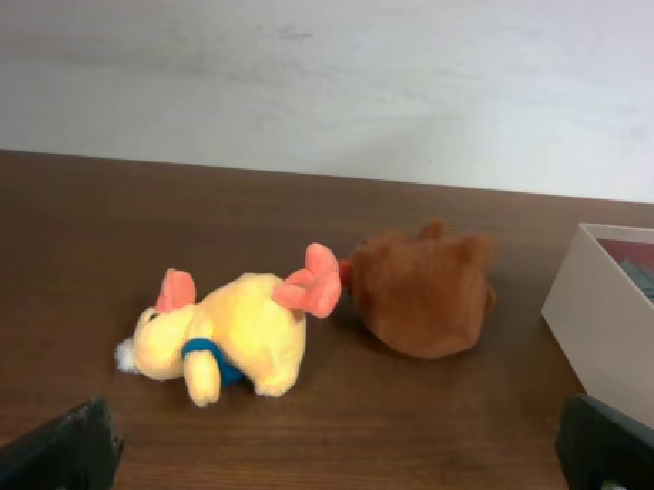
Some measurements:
How wide is the brown plush toy at (415,277) where the fingers would close on it in cm?
about 9.9cm

